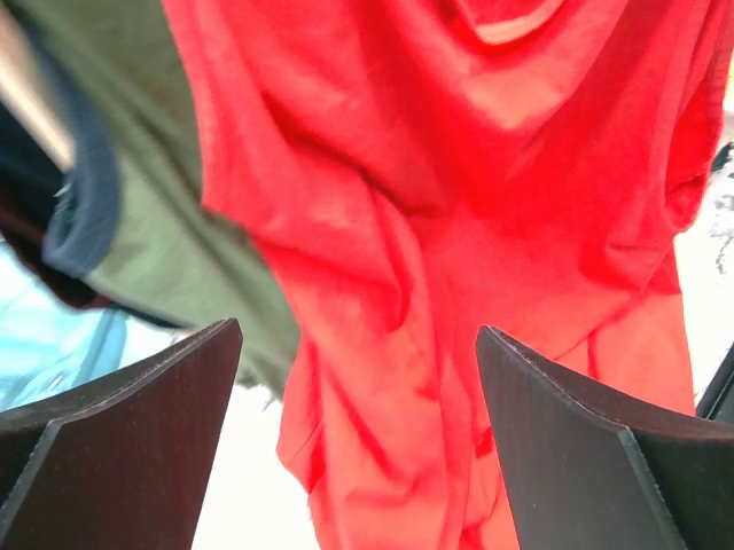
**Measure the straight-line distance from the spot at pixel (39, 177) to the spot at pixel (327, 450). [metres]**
0.245 metres

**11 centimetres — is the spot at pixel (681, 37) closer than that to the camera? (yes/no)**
no

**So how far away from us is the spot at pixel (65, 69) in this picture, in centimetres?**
20.3 centimetres

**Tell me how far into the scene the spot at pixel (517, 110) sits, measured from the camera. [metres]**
0.240 metres

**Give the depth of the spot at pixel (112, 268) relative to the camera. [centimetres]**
22.2 centimetres

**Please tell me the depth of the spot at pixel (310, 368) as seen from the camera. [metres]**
0.300 metres

